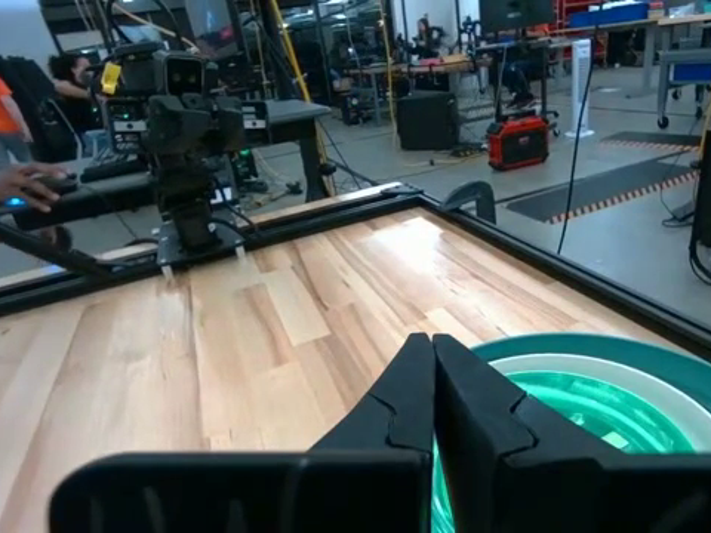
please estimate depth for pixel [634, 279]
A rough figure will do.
204 cm, roughly.

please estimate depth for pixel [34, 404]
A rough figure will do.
47 cm, roughly.

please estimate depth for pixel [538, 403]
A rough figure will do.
7 cm, roughly.

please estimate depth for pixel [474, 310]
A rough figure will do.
49 cm, roughly.

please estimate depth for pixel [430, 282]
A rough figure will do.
57 cm, roughly.

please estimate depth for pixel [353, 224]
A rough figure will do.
81 cm, roughly.

